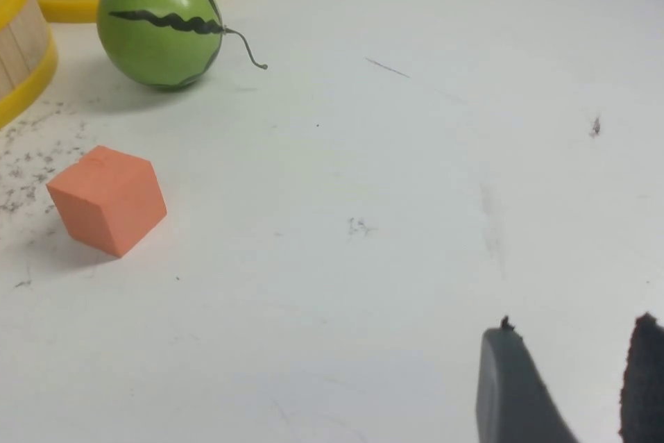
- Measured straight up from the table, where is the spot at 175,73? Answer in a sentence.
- Measured up from the table, the spot at 175,73 is at 0.8 inches.
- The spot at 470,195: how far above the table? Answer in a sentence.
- Measured up from the table, the spot at 470,195 is at 0.0 inches.
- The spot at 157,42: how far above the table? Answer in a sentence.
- The spot at 157,42 is 1.7 inches above the table.
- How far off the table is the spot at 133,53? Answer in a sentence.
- The spot at 133,53 is 1.5 inches above the table.
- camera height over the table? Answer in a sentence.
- The lens's height over the table is 8.6 inches.
